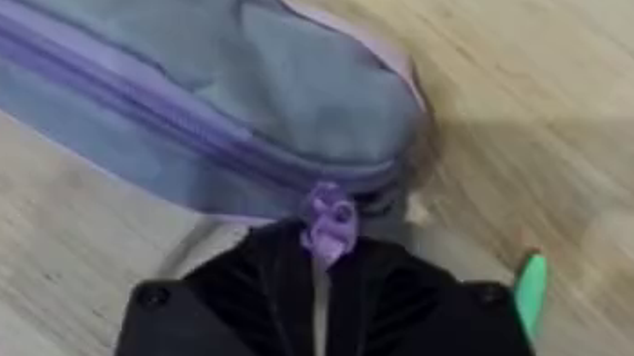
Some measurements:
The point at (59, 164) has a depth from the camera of 27 centimeters.
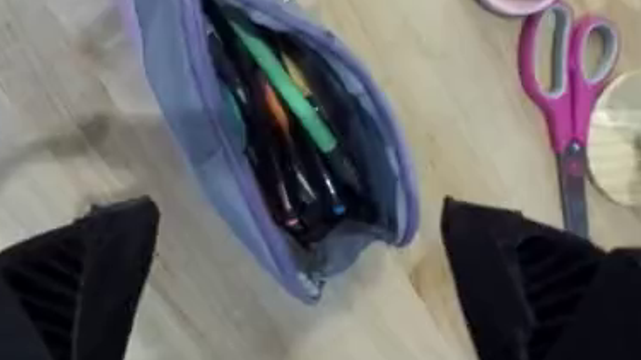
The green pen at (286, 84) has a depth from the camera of 34 centimeters.
